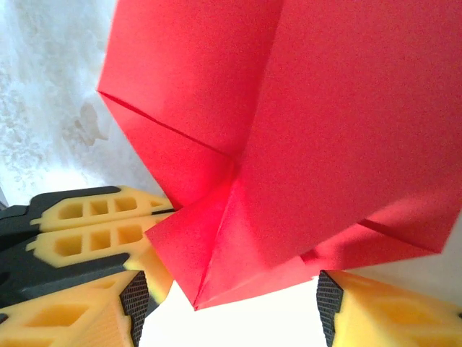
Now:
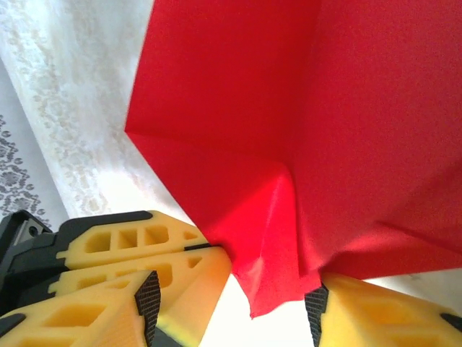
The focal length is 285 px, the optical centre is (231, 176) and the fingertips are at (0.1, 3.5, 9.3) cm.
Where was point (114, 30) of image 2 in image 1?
[61, 30]
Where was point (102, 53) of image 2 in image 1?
[49, 51]
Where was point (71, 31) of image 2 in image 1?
[17, 28]
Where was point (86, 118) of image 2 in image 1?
[34, 119]
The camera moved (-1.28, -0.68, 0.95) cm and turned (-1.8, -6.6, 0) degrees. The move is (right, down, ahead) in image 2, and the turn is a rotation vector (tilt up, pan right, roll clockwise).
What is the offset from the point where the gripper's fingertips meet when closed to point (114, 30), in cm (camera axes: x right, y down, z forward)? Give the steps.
Same point in image 1: (61, 30)
Lens distortion: small, but there's too little parallax to triangulate reliably
Estimated depth ≈ 17.0 cm
Right of the camera ≈ -7.1 cm
Down from the camera ≈ -8.8 cm
From the fingertips = (right, down, depth) - fingertips = (-7.1, -8.8, 17.0) - (0.1, 3.5, 9.3) = (-7.2, -12.3, 7.7) cm
Is that point where the fingertips would close? no
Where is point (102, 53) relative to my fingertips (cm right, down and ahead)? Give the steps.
Same point in image 1: (49, 51)
Lens distortion: small
Without the rotation = (49, 51) rotated by (1.8, 6.6, 0) degrees = (90, 48)
Shift in x = 90 - 102 = -12 px
Pixels from centre = 90 - 231 = -141 px
Depth = (focal length · move right - pixels from centre · move ahead) / shift = (285 · (-1.28) - (-141) · 0.95) / (-12) = (-364.8 - (-133.95)) / (-12) = -230.85 / (-12) = 19.2 cm
Right of the camera ≈ -8.8 cm
Down from the camera ≈ -8.4 cm
From the fingertips = (right, down, depth) - fingertips = (-8.8, -8.4, 19.2) - (0.1, 3.5, 9.3) = (-8.9, -11.9, 9.9) cm
Is that point where the fingertips would close? no
